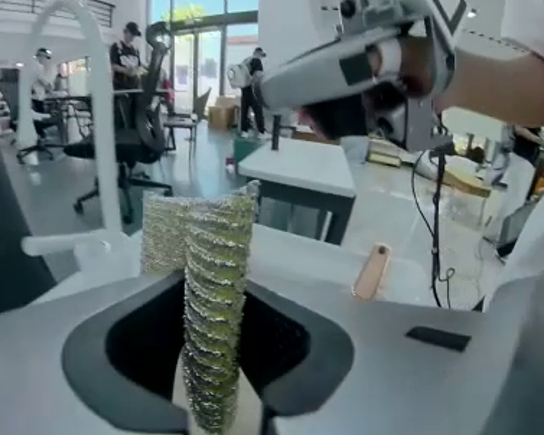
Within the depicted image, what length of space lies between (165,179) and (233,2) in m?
4.79

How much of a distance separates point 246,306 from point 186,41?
6.11 meters

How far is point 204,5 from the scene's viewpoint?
11.127 ft

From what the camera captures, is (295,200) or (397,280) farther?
(295,200)

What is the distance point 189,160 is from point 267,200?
63.26 inches

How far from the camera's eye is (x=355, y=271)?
14.39 inches

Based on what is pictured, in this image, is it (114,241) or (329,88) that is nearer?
(329,88)

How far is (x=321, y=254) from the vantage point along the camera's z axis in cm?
39.2

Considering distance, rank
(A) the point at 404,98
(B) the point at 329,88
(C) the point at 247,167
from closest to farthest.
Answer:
1. (B) the point at 329,88
2. (A) the point at 404,98
3. (C) the point at 247,167

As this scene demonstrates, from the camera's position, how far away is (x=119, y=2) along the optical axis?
2.89 metres

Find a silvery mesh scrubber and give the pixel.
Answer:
[205, 314]

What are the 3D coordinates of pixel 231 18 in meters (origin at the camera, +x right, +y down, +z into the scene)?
(-0.633, -4.456, 3.558)

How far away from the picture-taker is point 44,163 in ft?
4.83

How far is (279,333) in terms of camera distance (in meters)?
0.08

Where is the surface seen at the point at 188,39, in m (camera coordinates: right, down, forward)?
(-1.844, -4.366, 3.898)

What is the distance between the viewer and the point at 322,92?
0.13 meters

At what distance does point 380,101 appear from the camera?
0.18 m

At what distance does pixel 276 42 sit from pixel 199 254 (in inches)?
190.18
